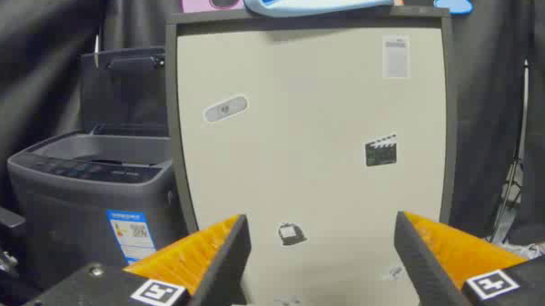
Question: Estimate how far from the lens the grey washing machine near (x=94, y=193) is.
Answer: approx. 45.0 cm

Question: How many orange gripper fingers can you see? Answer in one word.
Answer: Two

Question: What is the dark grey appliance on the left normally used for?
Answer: It is normally used for washing clothes.

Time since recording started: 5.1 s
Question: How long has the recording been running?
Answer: 5.1 seconds

Question: I want to know how far point (x=373, y=200) is from the camera.
Answer: approx. 41.6 cm

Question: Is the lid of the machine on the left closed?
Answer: No, its lid is standing open.

